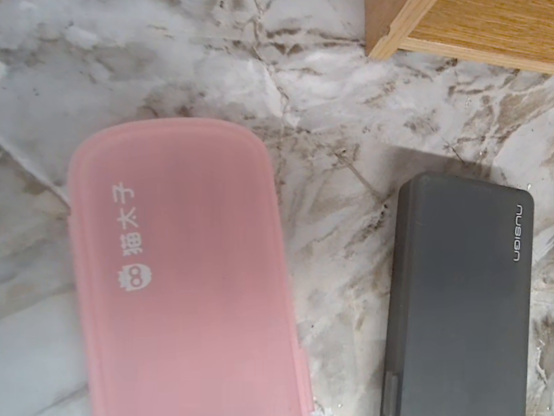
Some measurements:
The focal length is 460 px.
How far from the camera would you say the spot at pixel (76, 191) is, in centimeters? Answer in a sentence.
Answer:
The z-distance from the camera to the spot at pixel (76, 191) is 19.9 cm.
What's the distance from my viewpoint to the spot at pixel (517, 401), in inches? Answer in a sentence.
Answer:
The estimated depth of the spot at pixel (517, 401) from the camera is 7.8 in.
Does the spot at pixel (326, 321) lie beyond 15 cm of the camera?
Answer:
Yes
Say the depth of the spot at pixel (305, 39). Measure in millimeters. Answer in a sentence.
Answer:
Relative to the camera, the spot at pixel (305, 39) sits at a depth of 234 mm.
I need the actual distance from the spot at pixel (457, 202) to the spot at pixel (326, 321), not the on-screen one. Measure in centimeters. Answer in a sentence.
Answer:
The distance from the spot at pixel (457, 202) to the spot at pixel (326, 321) is 8.1 cm.
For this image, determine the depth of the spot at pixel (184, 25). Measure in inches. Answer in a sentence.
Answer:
The distance from the camera to the spot at pixel (184, 25) is 9.0 in.
